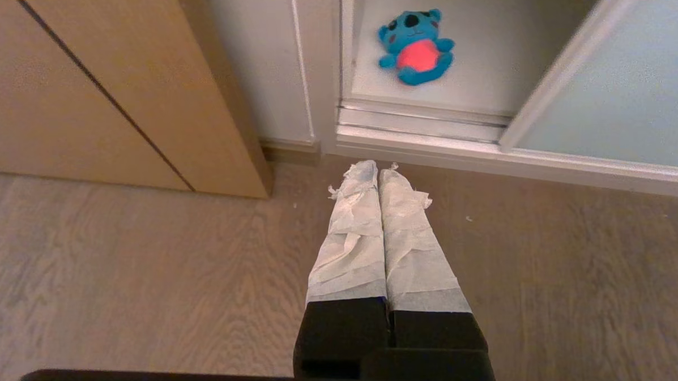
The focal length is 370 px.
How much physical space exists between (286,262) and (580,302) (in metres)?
0.564

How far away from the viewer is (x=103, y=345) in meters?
0.660

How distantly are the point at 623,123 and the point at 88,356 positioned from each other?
1038 millimetres

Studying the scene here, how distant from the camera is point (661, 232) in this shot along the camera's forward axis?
29.13 inches

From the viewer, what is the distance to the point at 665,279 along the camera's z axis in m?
0.703

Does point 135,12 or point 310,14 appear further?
point 310,14

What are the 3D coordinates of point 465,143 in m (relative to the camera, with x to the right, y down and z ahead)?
(0.257, -0.096, 0.747)

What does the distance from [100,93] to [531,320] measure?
78.2 centimetres

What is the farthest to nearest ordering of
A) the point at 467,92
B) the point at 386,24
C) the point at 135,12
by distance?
1. the point at 386,24
2. the point at 467,92
3. the point at 135,12

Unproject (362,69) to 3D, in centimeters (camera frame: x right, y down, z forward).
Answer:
(5.1, -26.6, 80.8)

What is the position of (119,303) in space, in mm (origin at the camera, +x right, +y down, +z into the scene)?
(-414, 213, 688)

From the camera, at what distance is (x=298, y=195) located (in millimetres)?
777

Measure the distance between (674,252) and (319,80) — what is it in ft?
2.533

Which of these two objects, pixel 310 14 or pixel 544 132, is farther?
pixel 544 132

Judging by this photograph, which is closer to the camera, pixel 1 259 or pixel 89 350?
pixel 89 350

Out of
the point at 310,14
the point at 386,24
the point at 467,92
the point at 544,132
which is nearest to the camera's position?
the point at 310,14

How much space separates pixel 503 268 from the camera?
0.713m

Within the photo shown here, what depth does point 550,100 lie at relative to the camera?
0.603 meters

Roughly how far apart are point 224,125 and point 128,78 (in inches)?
4.99

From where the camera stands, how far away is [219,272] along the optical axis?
71.1 cm

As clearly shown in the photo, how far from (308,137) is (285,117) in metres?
0.078

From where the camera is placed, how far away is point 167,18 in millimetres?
348

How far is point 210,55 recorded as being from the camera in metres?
0.409
